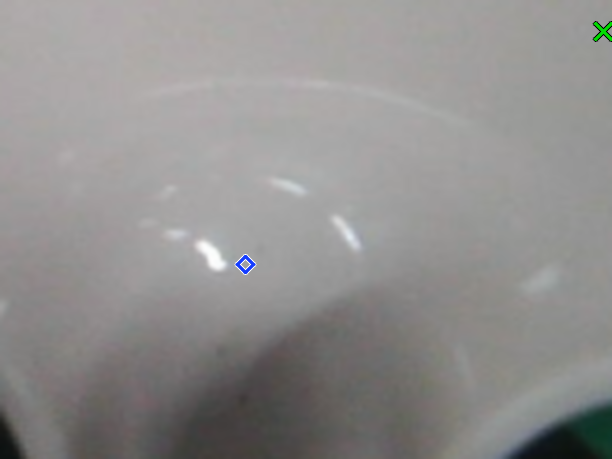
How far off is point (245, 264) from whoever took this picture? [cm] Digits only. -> 10.0
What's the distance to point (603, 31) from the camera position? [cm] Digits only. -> 10.7
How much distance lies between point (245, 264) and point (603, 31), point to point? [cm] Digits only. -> 4.0
